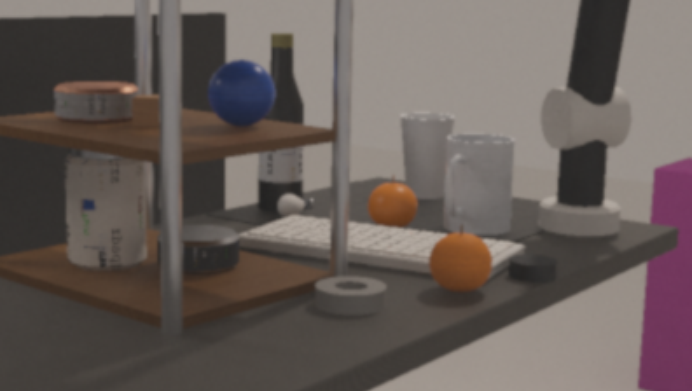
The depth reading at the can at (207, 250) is 1.17 m.
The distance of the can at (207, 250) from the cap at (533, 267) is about 0.34 m.
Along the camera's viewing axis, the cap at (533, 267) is 1.22 m out.
